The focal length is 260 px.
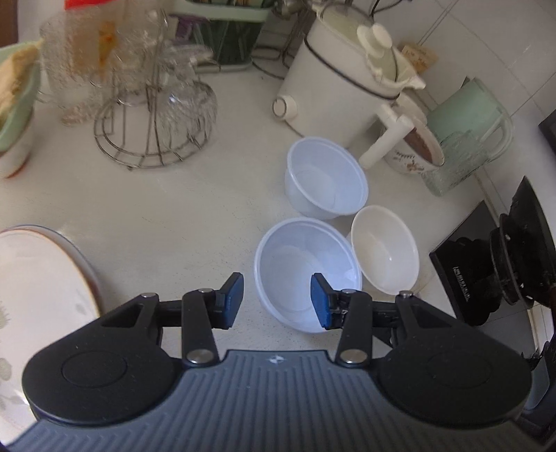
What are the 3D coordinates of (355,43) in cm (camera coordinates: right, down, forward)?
(10.6, -23.8, 28.4)

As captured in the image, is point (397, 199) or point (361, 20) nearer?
point (361, 20)

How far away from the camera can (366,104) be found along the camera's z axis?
0.322 m

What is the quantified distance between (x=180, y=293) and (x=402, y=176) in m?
0.443

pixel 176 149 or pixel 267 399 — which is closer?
pixel 267 399

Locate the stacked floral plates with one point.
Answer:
[34, 278]

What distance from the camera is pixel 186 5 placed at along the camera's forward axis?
0.260 metres

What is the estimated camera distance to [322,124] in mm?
368

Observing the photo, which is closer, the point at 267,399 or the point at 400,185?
the point at 267,399

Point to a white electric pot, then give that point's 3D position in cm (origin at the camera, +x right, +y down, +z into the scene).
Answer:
(341, 87), at (8.3, -17.3, 30.4)

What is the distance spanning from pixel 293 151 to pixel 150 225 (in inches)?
7.46

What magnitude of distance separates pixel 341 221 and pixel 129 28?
379 millimetres

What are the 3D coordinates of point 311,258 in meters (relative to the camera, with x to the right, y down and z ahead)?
(0.039, 0.046, 0.302)

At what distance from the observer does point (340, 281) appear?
0.276 meters

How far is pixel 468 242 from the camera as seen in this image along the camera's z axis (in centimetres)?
46.1

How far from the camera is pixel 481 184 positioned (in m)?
0.670

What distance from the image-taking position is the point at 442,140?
51.1cm

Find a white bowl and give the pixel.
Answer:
(384, 248)

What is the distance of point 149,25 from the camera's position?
0.713 ft

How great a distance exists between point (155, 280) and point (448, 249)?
47.8cm
